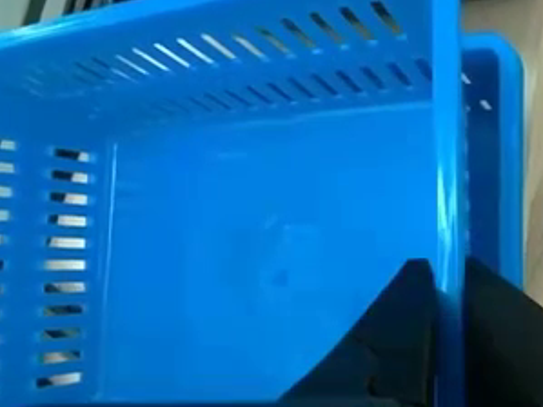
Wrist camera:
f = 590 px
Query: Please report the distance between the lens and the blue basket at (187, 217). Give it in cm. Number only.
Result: 19.6
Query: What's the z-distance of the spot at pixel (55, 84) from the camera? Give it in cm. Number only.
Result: 18.2
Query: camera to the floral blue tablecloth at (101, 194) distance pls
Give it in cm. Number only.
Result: no floral blue tablecloth in view
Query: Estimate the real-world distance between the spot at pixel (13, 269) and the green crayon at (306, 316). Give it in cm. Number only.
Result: not found
